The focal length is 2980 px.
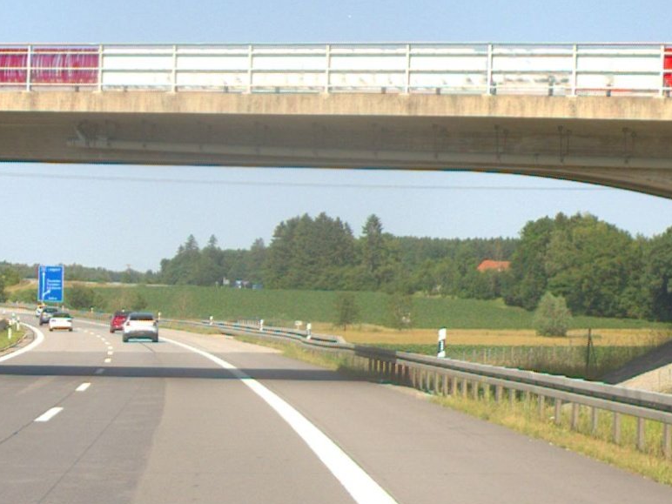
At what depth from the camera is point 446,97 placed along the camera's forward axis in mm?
63208

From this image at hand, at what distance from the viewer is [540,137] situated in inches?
2533

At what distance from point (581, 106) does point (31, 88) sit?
73.2 ft

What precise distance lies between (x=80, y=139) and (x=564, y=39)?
13.8m

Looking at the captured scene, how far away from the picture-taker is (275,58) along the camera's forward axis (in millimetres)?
65674

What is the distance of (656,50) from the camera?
61.1m

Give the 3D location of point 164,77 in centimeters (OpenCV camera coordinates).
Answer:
(-386, -388, 6717)

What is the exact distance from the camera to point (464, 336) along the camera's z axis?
192ft

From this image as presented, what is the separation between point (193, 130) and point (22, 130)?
483 cm

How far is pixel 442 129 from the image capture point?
6559 centimetres

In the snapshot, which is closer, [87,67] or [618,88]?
[618,88]

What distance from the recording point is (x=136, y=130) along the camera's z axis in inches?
2729

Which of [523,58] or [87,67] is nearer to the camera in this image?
[523,58]

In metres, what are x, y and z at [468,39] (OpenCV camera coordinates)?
(2.80, -4.43, 63.07)

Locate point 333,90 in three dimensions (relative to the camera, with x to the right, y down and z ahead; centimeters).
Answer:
(-6, -403, 7523)

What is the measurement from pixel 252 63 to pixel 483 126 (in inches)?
209

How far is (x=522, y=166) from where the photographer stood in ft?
230

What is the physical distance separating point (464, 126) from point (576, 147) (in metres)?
2.75

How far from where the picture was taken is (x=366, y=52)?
6454cm

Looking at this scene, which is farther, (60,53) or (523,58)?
(60,53)

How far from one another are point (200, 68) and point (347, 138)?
11.9ft
